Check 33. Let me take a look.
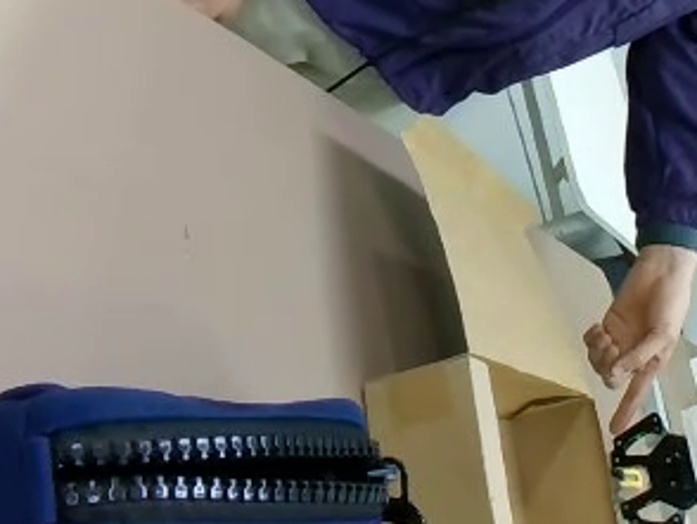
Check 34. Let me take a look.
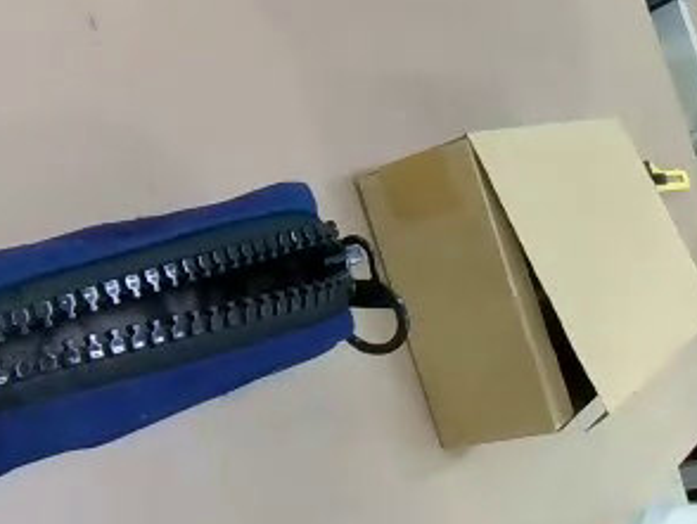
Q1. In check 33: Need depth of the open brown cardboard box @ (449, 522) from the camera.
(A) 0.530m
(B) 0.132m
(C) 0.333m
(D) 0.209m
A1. A

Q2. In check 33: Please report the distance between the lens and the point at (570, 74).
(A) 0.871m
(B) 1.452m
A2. B

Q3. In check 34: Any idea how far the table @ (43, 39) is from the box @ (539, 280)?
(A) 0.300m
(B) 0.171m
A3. A

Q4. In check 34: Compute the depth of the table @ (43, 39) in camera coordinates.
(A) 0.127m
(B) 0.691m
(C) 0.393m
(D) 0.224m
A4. C

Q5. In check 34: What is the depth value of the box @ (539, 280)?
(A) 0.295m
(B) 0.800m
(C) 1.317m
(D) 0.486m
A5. D

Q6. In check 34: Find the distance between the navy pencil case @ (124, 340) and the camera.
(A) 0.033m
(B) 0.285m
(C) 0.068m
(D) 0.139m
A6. B

